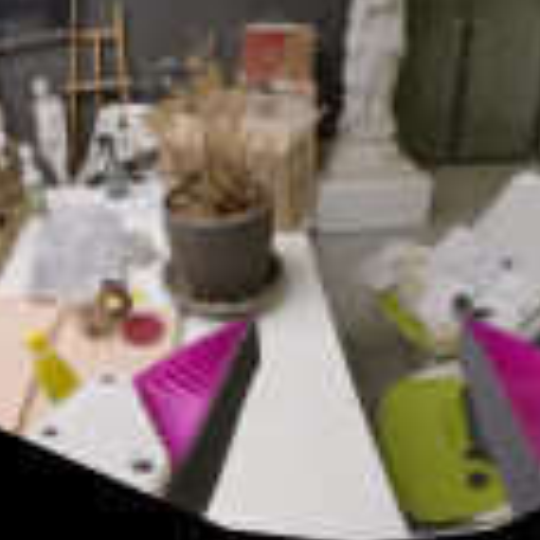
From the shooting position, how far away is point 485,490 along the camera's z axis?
2.456 ft

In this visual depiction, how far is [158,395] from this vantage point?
11.7 centimetres

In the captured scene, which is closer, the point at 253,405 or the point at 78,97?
the point at 253,405

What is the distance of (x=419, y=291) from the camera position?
1281 mm

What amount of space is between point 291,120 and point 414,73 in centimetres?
245.9

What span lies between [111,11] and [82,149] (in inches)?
39.14

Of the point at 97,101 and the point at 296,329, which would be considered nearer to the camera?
the point at 296,329

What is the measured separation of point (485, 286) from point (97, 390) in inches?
53.76

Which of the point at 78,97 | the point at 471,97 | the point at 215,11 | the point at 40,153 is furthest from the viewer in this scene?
the point at 471,97

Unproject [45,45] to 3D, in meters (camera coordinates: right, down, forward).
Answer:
(-1.698, -1.395, 2.278)

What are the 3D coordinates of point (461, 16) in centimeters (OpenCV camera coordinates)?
(150.1, -201.1, 261.5)

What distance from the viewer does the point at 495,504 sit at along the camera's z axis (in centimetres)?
70.8

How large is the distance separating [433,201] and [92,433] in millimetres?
3073

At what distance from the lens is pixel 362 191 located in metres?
2.363

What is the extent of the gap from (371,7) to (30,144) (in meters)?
2.614

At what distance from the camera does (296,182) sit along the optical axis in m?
1.079

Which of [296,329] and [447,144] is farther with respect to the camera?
[447,144]

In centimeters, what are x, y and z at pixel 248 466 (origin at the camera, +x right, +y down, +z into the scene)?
(-4.6, 29.5, 56.5)

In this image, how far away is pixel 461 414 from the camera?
0.910 metres

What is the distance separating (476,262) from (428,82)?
2.249 metres

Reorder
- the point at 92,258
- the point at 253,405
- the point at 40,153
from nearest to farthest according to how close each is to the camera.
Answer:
the point at 253,405 < the point at 92,258 < the point at 40,153

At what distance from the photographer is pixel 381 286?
1328 millimetres

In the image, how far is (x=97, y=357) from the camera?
0.734 m
